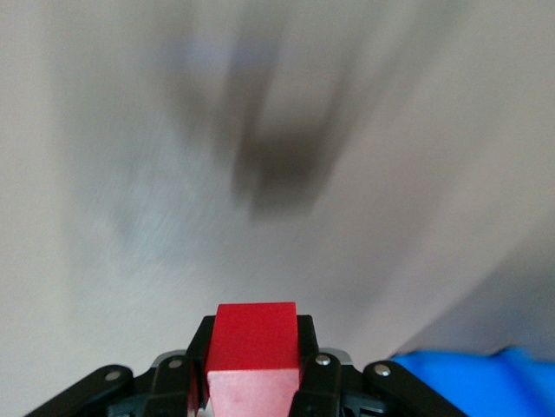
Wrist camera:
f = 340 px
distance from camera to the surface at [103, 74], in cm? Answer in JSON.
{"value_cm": 15}
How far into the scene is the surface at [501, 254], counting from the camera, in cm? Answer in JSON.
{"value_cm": 26}
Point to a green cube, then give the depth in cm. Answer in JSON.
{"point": null, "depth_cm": null}
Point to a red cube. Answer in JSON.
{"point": [252, 347]}
